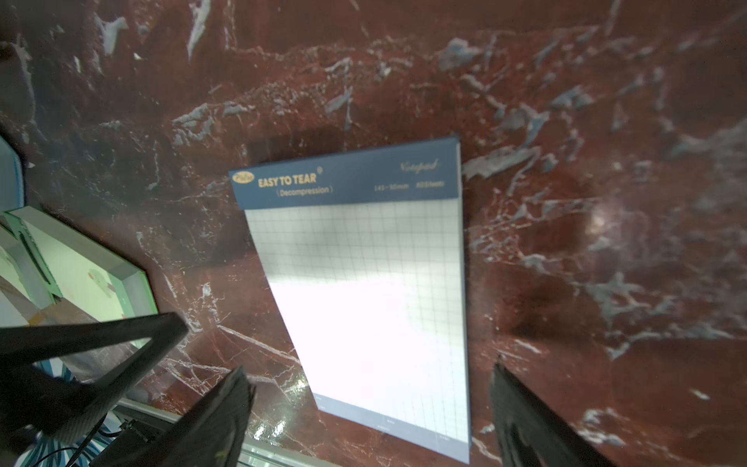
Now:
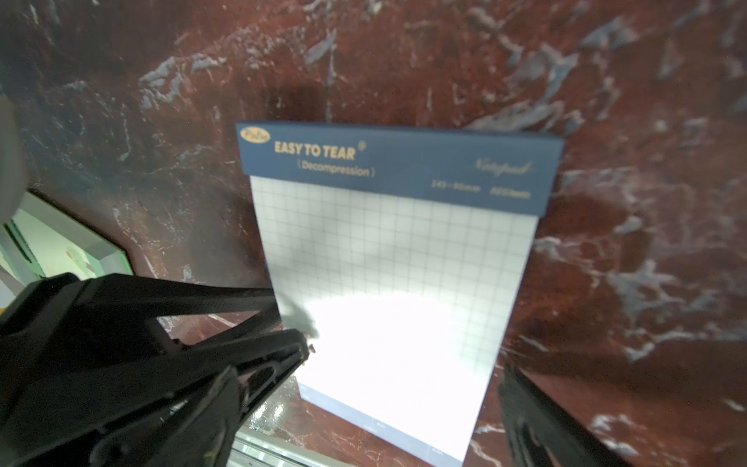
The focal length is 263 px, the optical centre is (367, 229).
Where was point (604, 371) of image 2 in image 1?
[590, 369]
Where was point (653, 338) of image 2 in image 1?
[628, 338]
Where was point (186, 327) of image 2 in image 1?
[202, 343]
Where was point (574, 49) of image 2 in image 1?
[546, 107]
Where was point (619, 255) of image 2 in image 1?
[594, 268]
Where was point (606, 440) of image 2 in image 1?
[597, 433]
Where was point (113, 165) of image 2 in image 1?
[141, 194]
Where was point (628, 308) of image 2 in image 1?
[605, 313]
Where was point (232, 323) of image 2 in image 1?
[248, 337]
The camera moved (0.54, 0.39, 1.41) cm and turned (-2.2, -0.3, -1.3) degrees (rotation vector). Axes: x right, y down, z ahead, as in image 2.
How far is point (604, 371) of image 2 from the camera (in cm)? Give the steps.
Match in image 1: (590, 369)
Lens distortion: small, but non-square pixels can throw off triangulation
Depth ≈ 8.8 cm
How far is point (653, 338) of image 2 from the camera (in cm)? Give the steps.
Match in image 1: (628, 338)
Lens distortion: small
Without the rotation = (628, 338) rotated by (2.2, 0.3, 1.3) degrees = (624, 333)
Shift in x = 624 - 653 = -29 px
Pixels from centre = 624 - 367 = 257 px
Depth = (focal length × move right - pixels from centre × move ahead) / shift = (263 × 0.54 - 257 × 1.41) / (-29) = (142.02 - 362.37) / (-29) = -220.35 / (-29) = 7.6 cm
